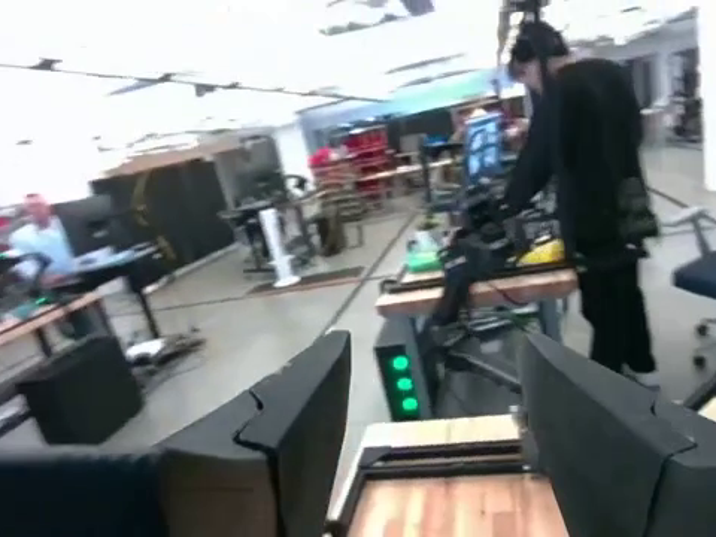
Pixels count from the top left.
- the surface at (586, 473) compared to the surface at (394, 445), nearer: The surface at (586, 473).
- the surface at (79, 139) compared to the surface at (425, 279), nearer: The surface at (425, 279).
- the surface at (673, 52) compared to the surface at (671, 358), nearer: The surface at (671, 358).
